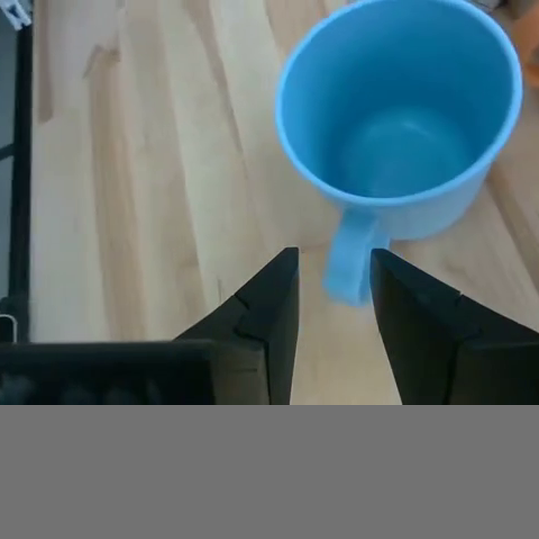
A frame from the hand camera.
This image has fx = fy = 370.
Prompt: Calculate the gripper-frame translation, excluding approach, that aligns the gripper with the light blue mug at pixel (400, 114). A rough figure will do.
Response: Right by 4 cm, up by 3 cm.

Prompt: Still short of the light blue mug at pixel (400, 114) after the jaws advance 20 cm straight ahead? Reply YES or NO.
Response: NO.

